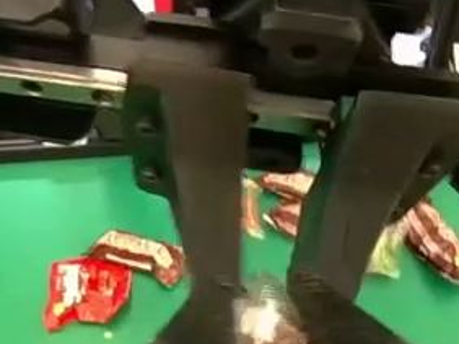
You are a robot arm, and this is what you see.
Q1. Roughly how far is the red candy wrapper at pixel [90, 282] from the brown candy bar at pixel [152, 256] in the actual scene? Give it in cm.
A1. about 5.6 centimeters

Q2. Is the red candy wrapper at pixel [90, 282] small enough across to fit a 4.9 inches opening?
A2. yes

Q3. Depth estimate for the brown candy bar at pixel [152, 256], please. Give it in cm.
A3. about 45.3 centimeters

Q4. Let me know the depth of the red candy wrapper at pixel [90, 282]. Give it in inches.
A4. about 17.4 inches

